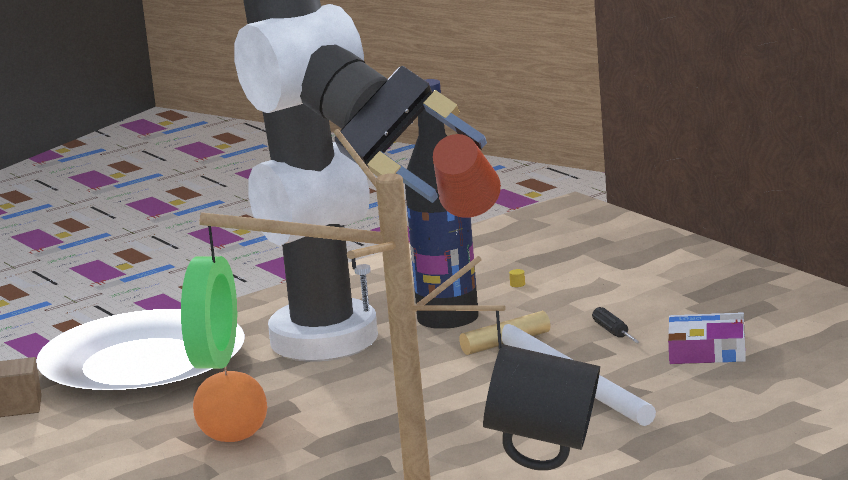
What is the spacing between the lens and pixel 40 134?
6535 millimetres

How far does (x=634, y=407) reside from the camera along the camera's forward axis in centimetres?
263.3

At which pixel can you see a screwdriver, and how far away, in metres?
(611, 323), 2.882 metres

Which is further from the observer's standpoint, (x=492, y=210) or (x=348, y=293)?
(x=492, y=210)

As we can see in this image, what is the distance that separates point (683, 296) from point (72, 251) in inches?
118.60

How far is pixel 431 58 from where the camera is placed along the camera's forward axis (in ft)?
20.366

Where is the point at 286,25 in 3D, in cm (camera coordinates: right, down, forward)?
(-15.1, -23.5, 265.9)

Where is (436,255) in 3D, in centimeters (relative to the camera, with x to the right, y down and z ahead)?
(1.5, 1.9, 292.3)

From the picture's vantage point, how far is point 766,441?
8.447 ft

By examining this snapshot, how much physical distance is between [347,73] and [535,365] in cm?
47.4

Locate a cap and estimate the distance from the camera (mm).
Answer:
[517, 278], 3061 mm

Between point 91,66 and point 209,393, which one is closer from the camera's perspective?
point 209,393

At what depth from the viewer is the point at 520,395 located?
231.0 cm

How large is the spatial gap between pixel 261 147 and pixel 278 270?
3.149ft

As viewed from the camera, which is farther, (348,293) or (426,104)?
(348,293)

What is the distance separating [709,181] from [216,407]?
891 millimetres

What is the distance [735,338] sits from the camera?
2771 millimetres

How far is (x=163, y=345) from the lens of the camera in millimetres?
2970

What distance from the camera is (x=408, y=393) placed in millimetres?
2398
